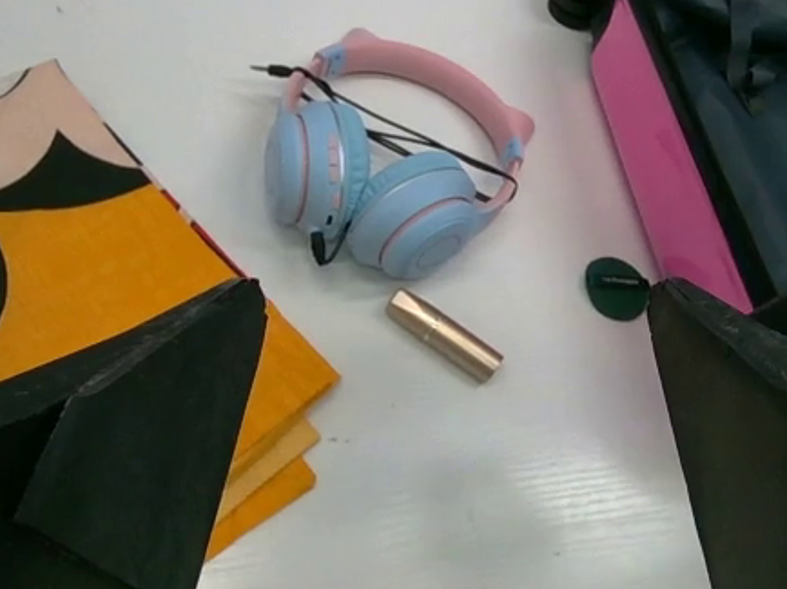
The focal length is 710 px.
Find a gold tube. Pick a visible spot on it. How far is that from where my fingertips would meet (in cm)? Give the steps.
Where the fingertips would meet: pixel (454, 285), depth ~ 14.9 cm
Gold tube: pixel (417, 316), depth ~ 44.1 cm
Forward = object depth - fingertip depth = 44.1 - 14.9 = 29.2 cm
Right of the fingertips ~ -3.4 cm
Down from the fingertips ~ 5.1 cm
Straight-line distance = sqrt(forward**2 + right**2 + down**2) = sqrt(29.2**2 + (-3.4)**2 + 5.1**2) = 29.8 cm
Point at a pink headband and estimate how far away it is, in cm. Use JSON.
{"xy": [361, 53], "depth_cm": 54.3}
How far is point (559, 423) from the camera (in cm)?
44.9
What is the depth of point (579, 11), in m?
0.663
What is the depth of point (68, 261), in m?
0.393
